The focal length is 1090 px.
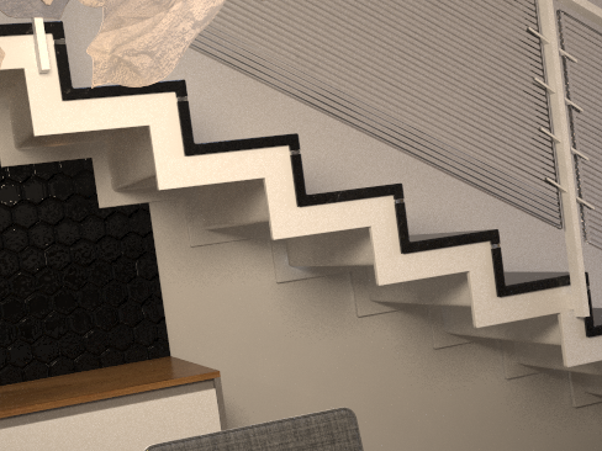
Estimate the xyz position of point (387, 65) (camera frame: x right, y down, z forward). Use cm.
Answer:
(24, -44, 305)

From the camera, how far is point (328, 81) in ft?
9.82

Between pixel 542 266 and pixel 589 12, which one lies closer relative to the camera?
pixel 589 12

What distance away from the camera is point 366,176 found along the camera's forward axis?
4059mm

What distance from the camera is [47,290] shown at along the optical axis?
3.62m

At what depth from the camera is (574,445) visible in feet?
14.2

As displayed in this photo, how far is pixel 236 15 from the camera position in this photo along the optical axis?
9.54 feet

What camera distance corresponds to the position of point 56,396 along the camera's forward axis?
10.3 ft

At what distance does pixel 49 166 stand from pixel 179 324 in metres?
0.69

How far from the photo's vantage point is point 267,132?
393 centimetres

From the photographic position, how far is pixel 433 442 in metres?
4.11

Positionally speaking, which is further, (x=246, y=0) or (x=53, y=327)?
(x=53, y=327)

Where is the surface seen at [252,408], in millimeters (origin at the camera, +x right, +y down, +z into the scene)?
(-173, 652, 3868)

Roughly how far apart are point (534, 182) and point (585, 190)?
0.18m

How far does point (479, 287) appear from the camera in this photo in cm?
319

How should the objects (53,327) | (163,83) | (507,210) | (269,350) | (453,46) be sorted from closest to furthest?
(163,83), (453,46), (53,327), (269,350), (507,210)

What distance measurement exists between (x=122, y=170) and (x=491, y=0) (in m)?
1.26

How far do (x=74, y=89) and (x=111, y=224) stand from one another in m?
0.97

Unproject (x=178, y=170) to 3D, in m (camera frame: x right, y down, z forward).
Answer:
(-0.32, -0.14, 2.89)

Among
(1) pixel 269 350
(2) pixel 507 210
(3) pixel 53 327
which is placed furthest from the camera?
(2) pixel 507 210

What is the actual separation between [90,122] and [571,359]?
159 centimetres

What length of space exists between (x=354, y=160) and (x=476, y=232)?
0.95m

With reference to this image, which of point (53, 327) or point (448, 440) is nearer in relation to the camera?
point (53, 327)
